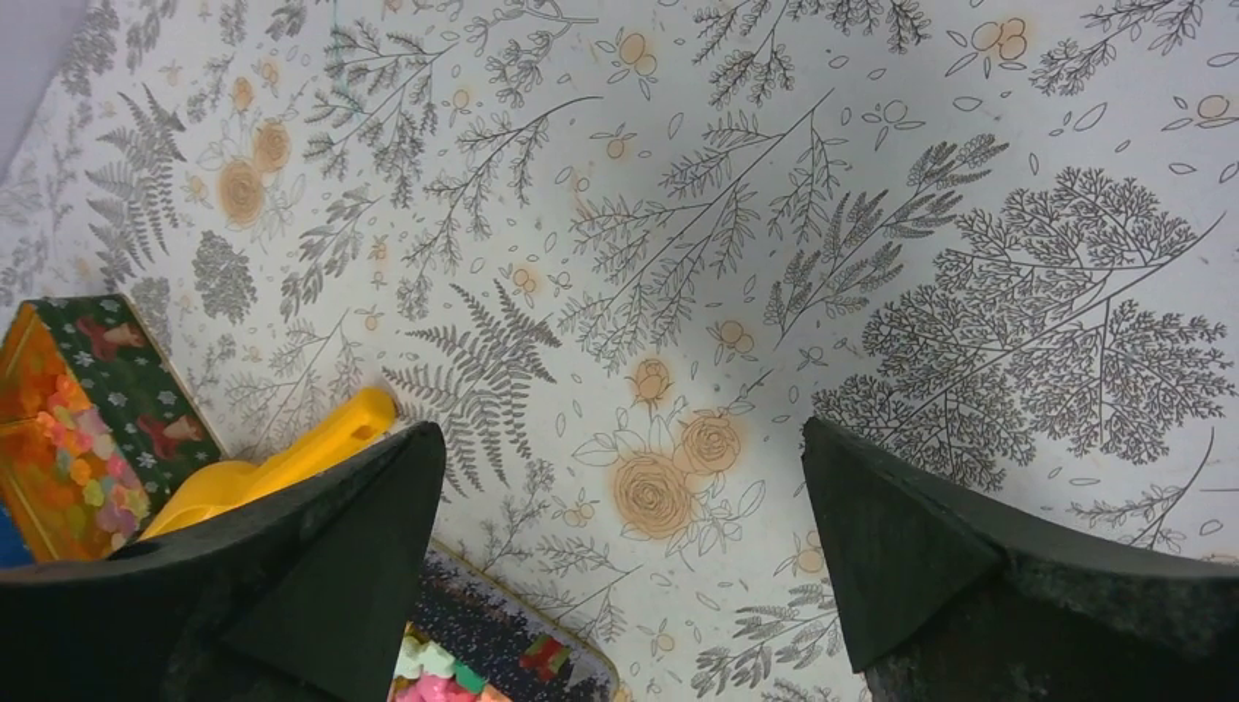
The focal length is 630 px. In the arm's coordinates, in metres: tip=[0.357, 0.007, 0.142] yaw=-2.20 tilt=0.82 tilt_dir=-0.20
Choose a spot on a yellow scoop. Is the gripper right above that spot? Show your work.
Yellow scoop: pixel (230, 483)
Where the gripper would land: (758, 356)
Error right in the image ≈ -0.306 m
Error up in the image ≈ -0.087 m
Image right, in the arm's axes = (cos(yaw), sin(yaw)) = (cos(-2.20), sin(-2.20)) = (-0.589, -0.808)
Image up, in the arm's axes = (-sin(yaw), cos(yaw)) = (0.808, -0.589)
Move = error right × image right + error up × image up = -0.306 × (-0.589, -0.808) + (-0.087) × (0.808, -0.589) = (0.110, 0.298) m
Target = tip + move = (0.357, 0.007) + (0.110, 0.298) = (0.467, 0.305) m
Distance to move = √(0.110² + 0.298²) = 0.318 m
Lined up (within 0.02 m)? 0.318 ≥ 0.02, so no
